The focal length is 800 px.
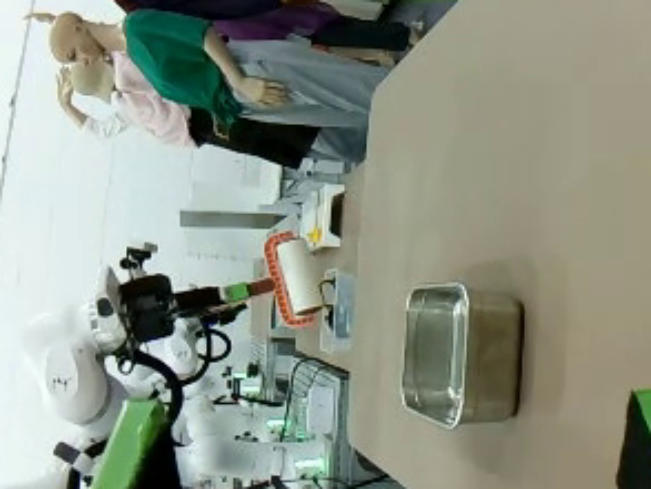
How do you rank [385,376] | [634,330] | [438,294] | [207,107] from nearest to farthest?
[634,330]
[438,294]
[385,376]
[207,107]

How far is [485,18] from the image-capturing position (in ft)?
2.742

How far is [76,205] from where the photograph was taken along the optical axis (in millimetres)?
4299

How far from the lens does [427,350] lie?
826 mm

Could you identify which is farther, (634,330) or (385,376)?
(385,376)

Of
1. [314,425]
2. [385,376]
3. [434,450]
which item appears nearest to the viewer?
[434,450]

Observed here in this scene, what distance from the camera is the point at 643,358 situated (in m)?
0.490

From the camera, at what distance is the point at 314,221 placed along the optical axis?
108.25 inches

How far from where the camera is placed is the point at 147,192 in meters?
4.371

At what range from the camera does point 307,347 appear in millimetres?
2922

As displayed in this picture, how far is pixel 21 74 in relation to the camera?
4227 mm

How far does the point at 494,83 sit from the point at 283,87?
2071 millimetres

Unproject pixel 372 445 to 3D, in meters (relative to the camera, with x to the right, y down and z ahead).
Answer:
(0.063, 0.289, 1.134)

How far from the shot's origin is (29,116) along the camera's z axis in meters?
4.239

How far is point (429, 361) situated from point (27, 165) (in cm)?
388.0

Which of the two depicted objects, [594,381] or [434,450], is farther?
[434,450]

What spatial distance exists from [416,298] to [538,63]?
27.2 cm

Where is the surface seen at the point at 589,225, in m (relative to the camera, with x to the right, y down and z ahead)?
(0.196, -0.013, 0.577)

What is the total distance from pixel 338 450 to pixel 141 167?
2620mm

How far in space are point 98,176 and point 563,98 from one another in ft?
12.994

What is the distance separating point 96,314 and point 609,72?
0.801 metres

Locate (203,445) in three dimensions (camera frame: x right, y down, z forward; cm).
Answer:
(-35.0, 56.5, 221.8)

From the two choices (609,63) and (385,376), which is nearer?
(609,63)
